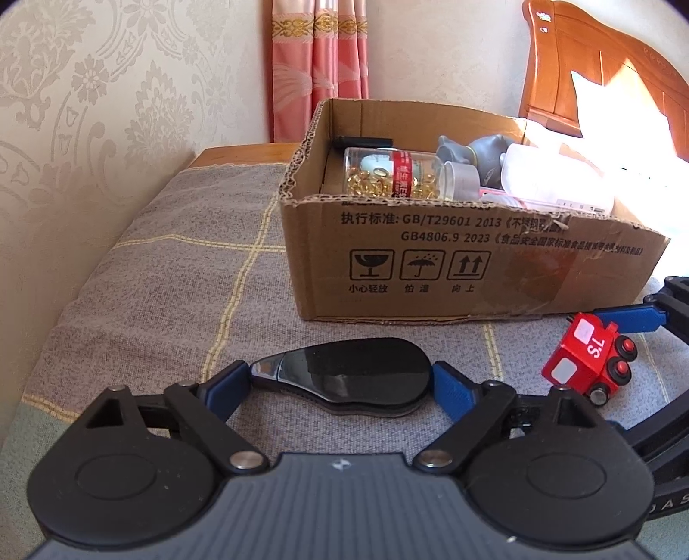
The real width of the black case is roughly 3.4 centimetres.
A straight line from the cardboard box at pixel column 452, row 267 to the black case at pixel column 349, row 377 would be 7.2 centimetres long.
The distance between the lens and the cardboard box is 14.9 centimetres.
